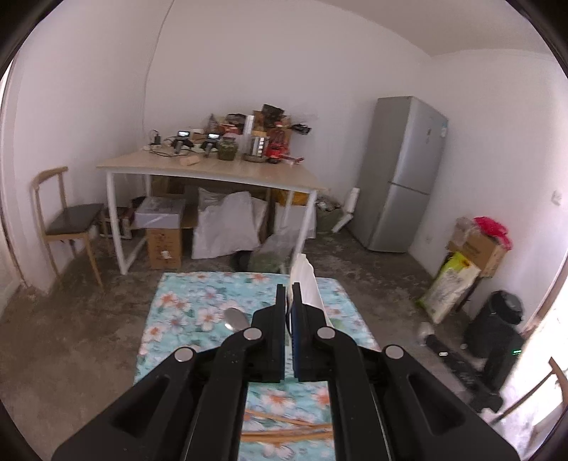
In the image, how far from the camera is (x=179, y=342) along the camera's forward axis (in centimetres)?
39.7

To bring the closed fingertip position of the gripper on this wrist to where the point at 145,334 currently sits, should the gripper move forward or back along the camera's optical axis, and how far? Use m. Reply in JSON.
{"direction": "forward", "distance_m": 0.267}

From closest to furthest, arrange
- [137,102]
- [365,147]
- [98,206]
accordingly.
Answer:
[98,206], [137,102], [365,147]

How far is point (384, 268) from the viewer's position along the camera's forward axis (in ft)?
6.114

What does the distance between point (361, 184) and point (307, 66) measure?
138.7 centimetres

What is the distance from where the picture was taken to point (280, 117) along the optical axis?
1674mm

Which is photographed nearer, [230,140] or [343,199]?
[230,140]

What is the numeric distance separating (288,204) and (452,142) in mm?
1855

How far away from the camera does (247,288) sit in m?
0.586

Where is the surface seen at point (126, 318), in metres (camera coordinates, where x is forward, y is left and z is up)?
(0.869, 0.830, -0.420)

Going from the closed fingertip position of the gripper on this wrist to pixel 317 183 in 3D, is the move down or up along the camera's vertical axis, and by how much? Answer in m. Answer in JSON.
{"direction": "up", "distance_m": 0.313}

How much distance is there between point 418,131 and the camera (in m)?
1.538

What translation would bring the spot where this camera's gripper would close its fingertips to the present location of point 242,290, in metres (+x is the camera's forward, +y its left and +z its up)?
(0.444, 0.112, -0.105)

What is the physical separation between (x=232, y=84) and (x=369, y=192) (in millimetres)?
1746

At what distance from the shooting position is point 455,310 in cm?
141.8

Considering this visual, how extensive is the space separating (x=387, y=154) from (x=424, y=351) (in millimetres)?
1707

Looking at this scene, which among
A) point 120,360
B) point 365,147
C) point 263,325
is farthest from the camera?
point 365,147

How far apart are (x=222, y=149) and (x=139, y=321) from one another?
106.8 centimetres

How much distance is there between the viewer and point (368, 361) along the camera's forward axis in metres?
0.068

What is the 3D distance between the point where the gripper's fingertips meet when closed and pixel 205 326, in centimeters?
40.1

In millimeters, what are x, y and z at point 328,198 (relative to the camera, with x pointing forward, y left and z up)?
(2231, -463, 418)

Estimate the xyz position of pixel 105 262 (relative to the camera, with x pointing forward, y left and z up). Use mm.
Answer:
(1151, 1259, -168)

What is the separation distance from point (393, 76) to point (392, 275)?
2.229m

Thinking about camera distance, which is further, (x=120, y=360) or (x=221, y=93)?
(x=221, y=93)

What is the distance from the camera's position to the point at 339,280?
1.586 metres

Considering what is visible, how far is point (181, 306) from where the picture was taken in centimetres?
48.8

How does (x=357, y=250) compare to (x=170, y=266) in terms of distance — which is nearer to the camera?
(x=170, y=266)
